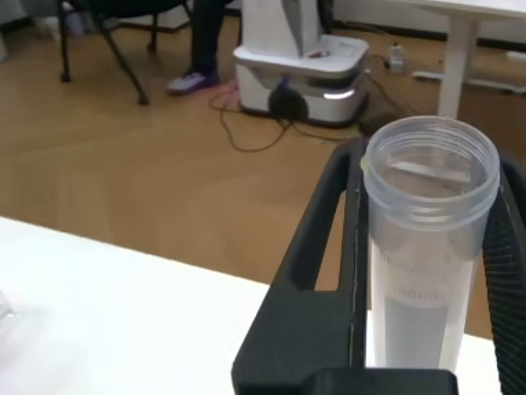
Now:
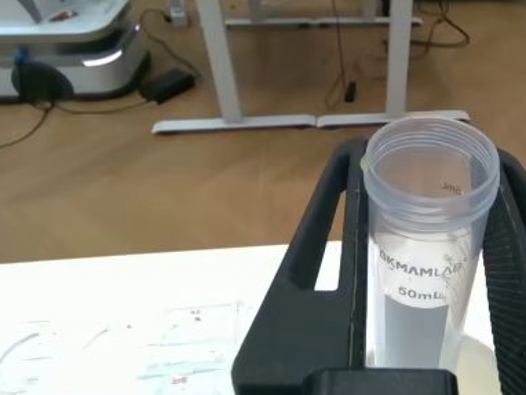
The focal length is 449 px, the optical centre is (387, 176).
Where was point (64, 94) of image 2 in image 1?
[300, 117]
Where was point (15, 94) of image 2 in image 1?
[266, 110]
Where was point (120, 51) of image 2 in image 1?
[353, 90]
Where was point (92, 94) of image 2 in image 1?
[322, 121]
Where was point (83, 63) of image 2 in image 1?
[323, 96]
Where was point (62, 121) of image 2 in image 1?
[294, 139]
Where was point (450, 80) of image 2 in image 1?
out of view
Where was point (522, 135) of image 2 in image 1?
out of view
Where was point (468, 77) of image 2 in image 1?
out of view
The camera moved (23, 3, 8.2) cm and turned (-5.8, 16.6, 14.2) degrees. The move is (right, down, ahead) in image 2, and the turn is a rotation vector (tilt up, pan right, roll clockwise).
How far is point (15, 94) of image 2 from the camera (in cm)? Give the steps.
Match in image 1: (266, 110)
Lens distortion: too large to triangulate
Depth by eye ≈ 172.1 cm
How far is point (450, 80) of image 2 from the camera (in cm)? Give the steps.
Match in image 1: out of view, so can't triangulate
Depth by eye ≈ 201.0 cm
